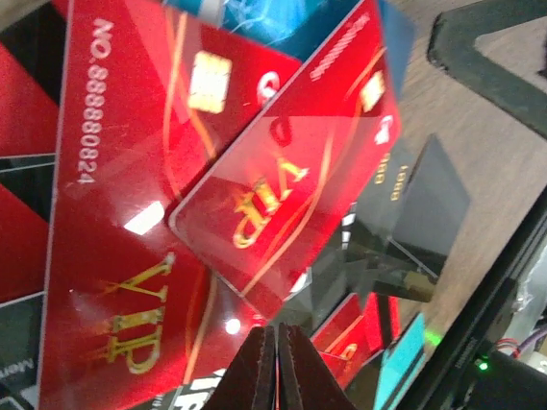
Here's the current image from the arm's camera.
The distance from the camera to pixel (336,59) is 103mm.
The actual distance between pixel (336,59) and pixel (256,171) is close to 39mm.
Ranking pixel (439,407) and pixel (80,384) by depth, the farther comes out as pixel (439,407).
Straight-line distance, pixel (332,321) to pixel (442,67): 102mm.
